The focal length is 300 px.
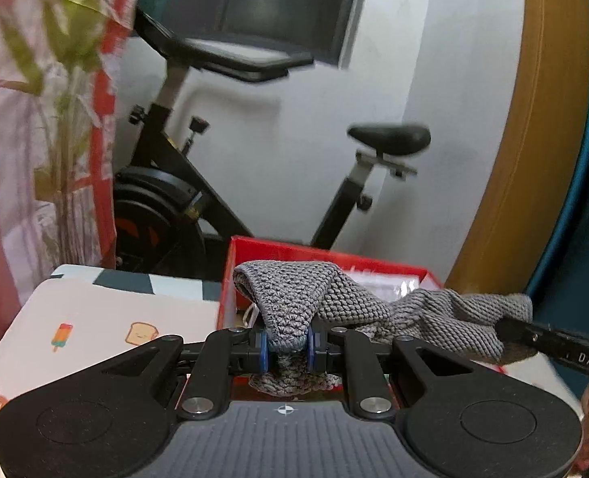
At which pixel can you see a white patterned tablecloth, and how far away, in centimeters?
(102, 317), 35.3 centimeters

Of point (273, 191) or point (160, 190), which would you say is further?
point (273, 191)

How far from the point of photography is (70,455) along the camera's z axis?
32 mm

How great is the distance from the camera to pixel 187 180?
780 mm

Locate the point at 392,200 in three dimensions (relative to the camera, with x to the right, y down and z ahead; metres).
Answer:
(0.370, -0.144, 1.095)

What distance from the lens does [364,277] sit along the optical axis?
410 millimetres

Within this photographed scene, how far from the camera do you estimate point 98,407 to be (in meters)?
0.05

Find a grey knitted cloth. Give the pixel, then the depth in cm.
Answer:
[348,303], 14.3 cm

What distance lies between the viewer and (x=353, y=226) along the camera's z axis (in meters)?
1.24

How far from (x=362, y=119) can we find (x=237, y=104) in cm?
45.6

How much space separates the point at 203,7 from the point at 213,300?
113.5 centimetres

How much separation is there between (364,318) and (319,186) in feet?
3.35

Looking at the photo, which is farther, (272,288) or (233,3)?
(233,3)

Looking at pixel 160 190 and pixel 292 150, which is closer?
pixel 160 190

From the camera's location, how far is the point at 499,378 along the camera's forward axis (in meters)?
0.06

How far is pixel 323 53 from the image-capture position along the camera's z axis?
1.04 meters

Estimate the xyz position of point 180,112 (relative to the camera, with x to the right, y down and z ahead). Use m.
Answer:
(-0.397, -0.447, 0.943)

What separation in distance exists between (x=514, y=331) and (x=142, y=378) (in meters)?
0.25

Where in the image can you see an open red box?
(333, 258)

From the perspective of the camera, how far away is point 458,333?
0.19 metres
